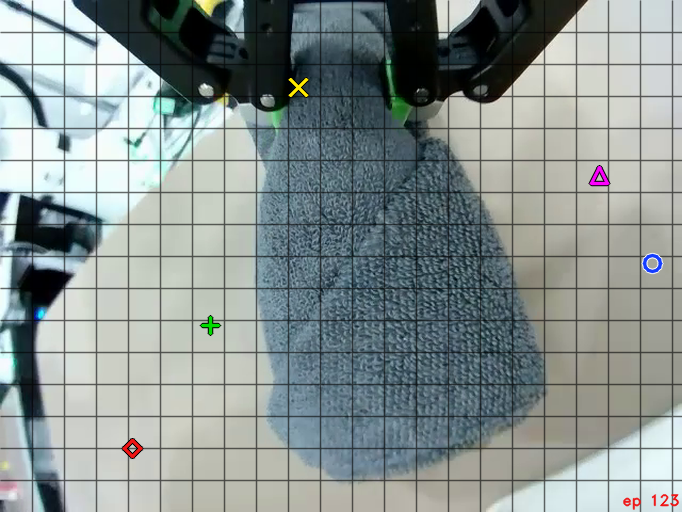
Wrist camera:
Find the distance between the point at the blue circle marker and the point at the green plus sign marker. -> approximately 29.3 centimeters
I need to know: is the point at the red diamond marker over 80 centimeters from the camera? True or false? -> false
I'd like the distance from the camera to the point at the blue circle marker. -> approximately 14.5 centimeters
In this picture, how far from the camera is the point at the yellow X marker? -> approximately 10.9 centimeters
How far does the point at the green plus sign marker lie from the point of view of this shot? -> approximately 28.4 centimeters
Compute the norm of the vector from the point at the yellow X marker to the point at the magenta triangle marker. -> approximately 15.7 centimeters
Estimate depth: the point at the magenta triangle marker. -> approximately 16.6 centimeters
